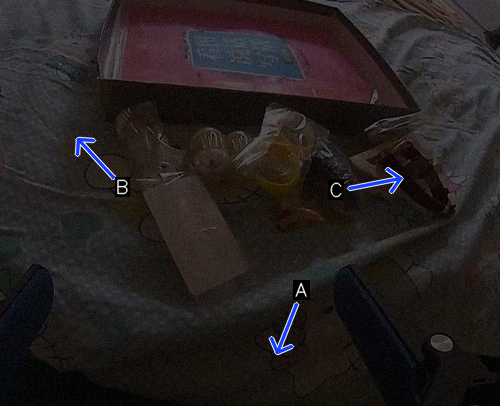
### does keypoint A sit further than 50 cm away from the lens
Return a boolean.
false

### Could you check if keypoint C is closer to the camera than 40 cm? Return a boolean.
true

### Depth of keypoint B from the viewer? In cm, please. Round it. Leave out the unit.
23

